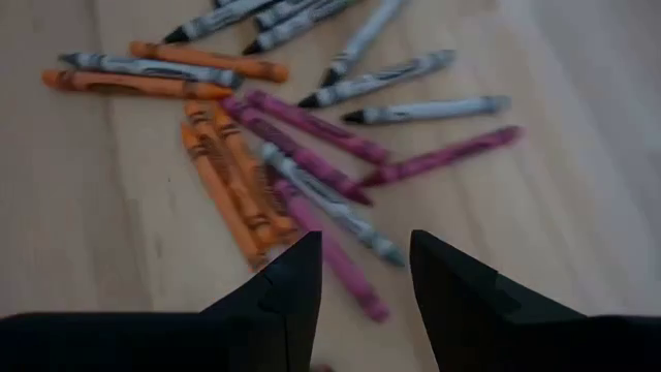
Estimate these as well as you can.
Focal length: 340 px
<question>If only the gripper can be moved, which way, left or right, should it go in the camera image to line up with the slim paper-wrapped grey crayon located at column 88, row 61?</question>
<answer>Left.</answer>
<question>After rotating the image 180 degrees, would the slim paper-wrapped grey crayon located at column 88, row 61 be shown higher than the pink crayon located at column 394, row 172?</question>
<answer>No.</answer>
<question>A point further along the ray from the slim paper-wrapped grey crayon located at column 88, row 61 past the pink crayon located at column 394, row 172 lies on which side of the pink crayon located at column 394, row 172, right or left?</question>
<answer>Right.</answer>
